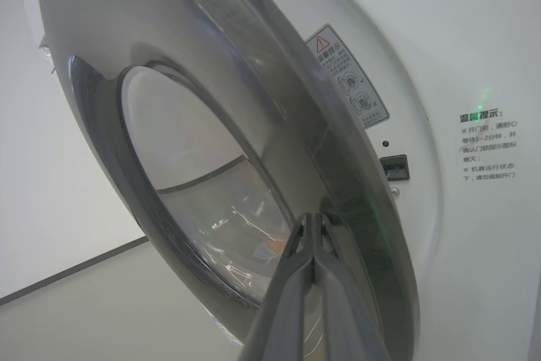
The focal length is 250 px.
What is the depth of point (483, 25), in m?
0.113
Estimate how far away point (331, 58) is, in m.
0.163
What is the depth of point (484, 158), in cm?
13.7
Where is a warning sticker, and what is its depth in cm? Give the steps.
Position in the image: (332, 54)
Opposite edges: (317, 32), (380, 121)
Apparent size = sqrt((380 - 317)^2 + (121 - 32)^2) = 109 px
Physical size ≈ 7.2 cm
Distance from the camera = focal length * physical size / apparent size = 250 * 7.2 / 109 = 16.5 cm
